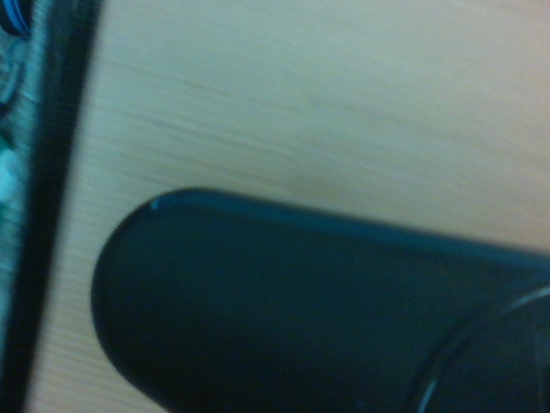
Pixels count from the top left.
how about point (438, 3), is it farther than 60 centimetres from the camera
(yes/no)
No.
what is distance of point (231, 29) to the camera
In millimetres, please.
298 millimetres.
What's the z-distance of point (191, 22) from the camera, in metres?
0.296 metres.
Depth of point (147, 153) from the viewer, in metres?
0.295 metres.
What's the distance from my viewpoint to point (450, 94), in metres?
0.310 metres.
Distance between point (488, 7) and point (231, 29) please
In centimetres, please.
9.1 centimetres.
